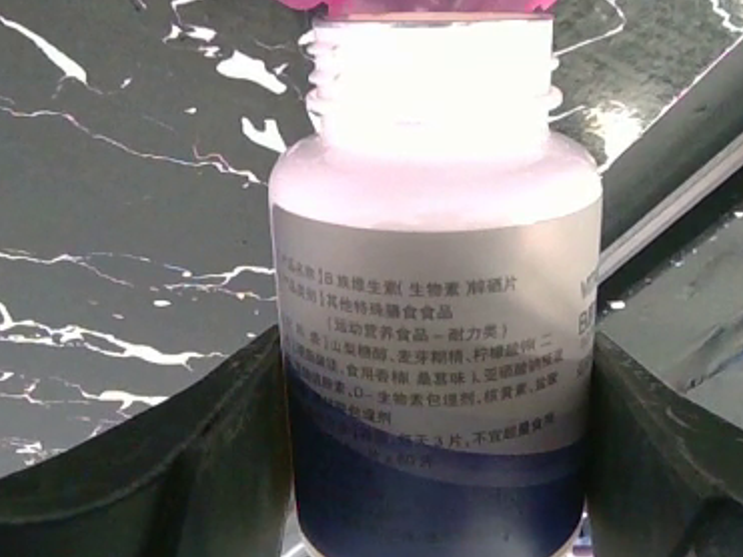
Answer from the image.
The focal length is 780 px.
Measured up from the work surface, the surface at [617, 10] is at 0.0 centimetres.
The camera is 12.8 centimetres above the work surface.
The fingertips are 5.1 centimetres off the work surface.
